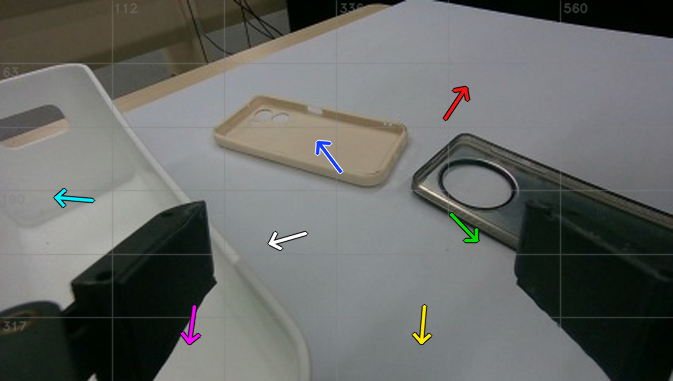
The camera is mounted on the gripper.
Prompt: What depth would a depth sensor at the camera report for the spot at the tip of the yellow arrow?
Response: About 173 millimetres.

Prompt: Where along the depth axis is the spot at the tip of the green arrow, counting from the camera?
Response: It's roughly 218 millimetres from the lens.

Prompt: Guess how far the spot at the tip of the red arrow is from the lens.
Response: 365 millimetres.

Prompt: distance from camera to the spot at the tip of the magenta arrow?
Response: I'd estimate 179 millimetres.

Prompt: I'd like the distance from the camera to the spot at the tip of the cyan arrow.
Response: Approximately 254 millimetres.

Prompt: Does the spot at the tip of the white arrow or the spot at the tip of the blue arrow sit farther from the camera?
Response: Looks like the spot at the tip of the blue arrow.

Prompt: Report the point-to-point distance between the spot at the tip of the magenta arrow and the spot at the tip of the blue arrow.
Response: roughly 189 millimetres

